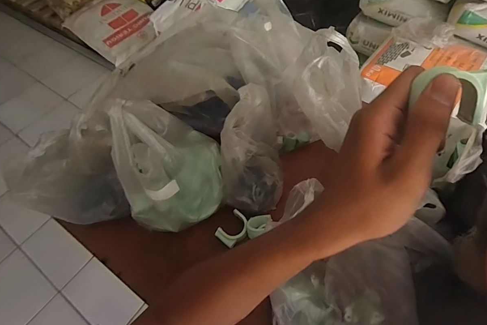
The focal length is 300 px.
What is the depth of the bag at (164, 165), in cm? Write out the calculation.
Edges: (150, 100), (150, 229)
Real span ≈ 16.8 cm
Apparent span = 229 - 100 = 129 px
Distance = focal length × real span / apparent span = 300 × 16.8 / 129 = 39.1 cm
